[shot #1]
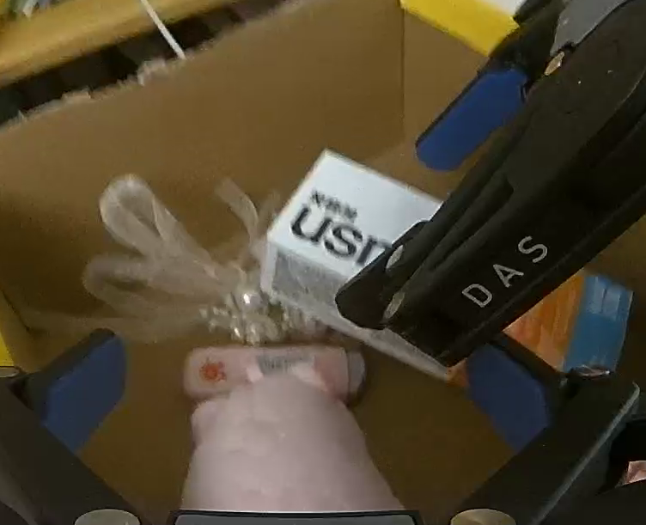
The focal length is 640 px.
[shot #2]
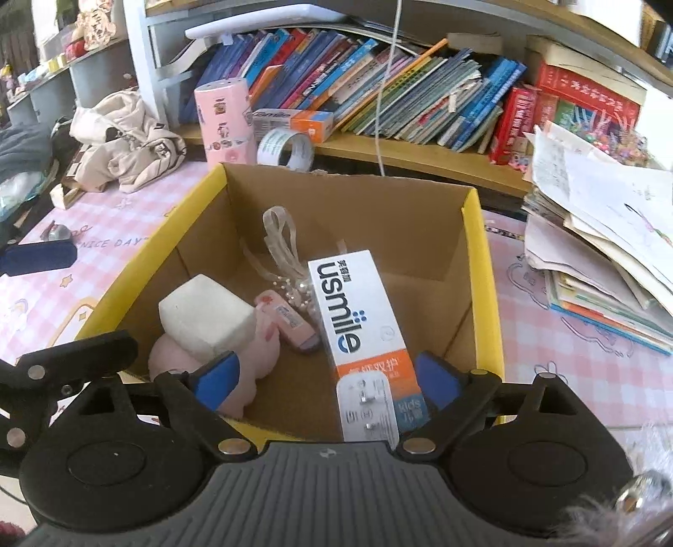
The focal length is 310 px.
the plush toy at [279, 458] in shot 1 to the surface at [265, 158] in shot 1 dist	6.7 inches
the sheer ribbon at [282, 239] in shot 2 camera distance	11.2 inches
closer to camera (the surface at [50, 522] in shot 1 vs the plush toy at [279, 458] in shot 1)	the surface at [50, 522] in shot 1
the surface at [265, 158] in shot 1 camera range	12.3 inches
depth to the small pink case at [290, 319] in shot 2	11.0 inches
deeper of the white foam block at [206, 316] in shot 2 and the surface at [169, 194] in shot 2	the surface at [169, 194] in shot 2
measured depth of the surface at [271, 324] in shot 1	10.9 inches
